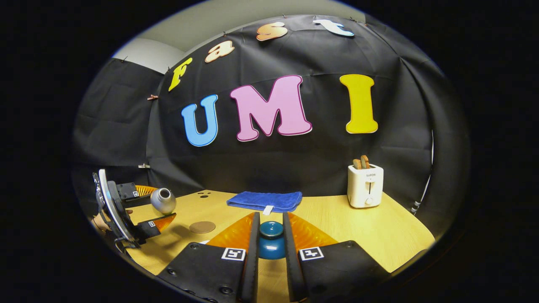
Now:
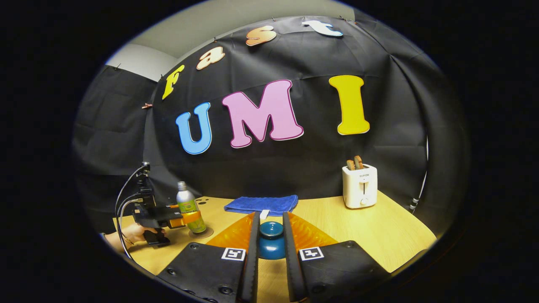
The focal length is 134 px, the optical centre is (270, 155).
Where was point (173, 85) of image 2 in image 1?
[180, 77]
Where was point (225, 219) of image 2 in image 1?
[227, 214]
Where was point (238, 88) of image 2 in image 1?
[246, 82]
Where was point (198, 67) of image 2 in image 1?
[206, 60]
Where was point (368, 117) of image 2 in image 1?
[376, 117]
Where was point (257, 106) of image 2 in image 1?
[266, 100]
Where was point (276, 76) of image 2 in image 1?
[287, 72]
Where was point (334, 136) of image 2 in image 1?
[342, 134]
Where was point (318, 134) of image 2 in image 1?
[326, 132]
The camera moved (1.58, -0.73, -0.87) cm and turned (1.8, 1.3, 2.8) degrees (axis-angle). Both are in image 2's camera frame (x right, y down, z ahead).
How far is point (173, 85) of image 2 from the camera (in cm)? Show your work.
In image 1: (180, 77)
Lens distortion: too large to triangulate
Depth by eye: about 78.8 cm
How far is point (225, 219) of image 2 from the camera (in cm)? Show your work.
In image 1: (227, 214)
Lens distortion: too large to triangulate
Depth by eye: about 53.1 cm
